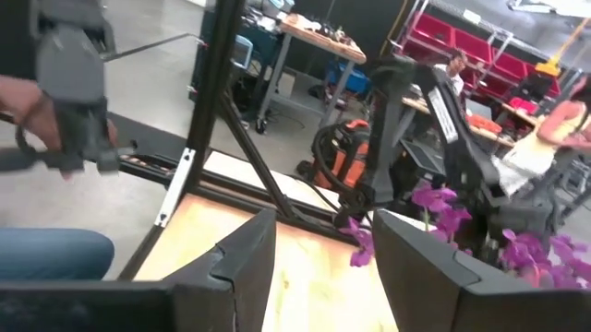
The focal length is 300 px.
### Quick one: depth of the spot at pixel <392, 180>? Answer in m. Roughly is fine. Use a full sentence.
Relative to the camera, the spot at pixel <392, 180> sits at a depth of 2.54m.

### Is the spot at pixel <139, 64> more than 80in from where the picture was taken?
yes

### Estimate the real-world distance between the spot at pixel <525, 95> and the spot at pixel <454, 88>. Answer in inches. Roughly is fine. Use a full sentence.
Measured in 3D, the distance from the spot at pixel <525, 95> to the spot at pixel <454, 88> is 168in.

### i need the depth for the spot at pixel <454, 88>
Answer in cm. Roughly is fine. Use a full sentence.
The spot at pixel <454, 88> lies at roughly 51cm from the camera.

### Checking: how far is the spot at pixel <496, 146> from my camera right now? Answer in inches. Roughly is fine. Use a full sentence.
From the viewpoint of this photo, the spot at pixel <496, 146> is 118in away.

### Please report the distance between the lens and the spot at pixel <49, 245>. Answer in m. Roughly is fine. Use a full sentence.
From the lens, the spot at pixel <49, 245> is about 0.60m away.

